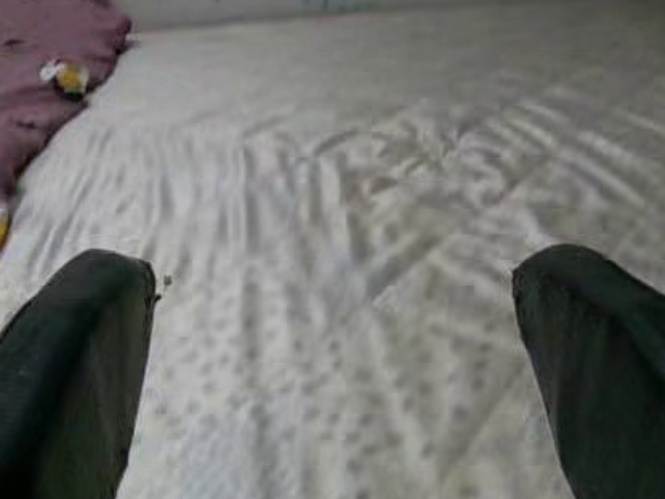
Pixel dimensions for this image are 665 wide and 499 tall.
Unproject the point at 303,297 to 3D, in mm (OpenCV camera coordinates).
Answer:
(-18, 29, 399)

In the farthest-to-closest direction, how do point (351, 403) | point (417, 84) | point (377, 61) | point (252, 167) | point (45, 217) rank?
point (377, 61), point (417, 84), point (252, 167), point (45, 217), point (351, 403)

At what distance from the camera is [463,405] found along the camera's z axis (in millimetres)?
311

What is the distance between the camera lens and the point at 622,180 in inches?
21.00

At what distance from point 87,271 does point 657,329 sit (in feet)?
0.226

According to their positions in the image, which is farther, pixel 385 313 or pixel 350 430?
pixel 385 313

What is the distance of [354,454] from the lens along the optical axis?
0.287 m

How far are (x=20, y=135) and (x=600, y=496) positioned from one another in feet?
2.226

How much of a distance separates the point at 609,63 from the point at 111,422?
938 mm

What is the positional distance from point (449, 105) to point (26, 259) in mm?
480

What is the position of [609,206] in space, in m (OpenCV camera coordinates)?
(0.204, -0.032, 0.495)

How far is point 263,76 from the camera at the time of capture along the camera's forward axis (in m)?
0.916

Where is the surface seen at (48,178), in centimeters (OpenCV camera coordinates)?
(-26.8, -6.6, 60.1)

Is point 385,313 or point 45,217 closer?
point 385,313

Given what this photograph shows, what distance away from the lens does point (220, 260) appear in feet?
1.464

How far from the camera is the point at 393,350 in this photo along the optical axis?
35.0cm

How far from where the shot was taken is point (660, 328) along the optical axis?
7.4cm

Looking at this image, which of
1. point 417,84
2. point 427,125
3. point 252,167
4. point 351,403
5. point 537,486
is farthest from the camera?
point 417,84

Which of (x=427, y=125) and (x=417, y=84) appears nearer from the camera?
(x=427, y=125)

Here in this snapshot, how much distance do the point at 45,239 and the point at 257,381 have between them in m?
0.248

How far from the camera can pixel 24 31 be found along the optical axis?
1081 millimetres

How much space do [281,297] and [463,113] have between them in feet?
1.308

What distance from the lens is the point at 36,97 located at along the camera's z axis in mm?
780
